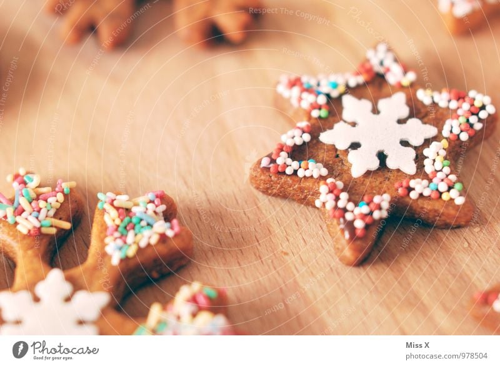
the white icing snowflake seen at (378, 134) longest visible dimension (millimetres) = 28
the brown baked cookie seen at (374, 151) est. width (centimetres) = 6
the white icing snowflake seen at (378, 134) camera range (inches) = 9
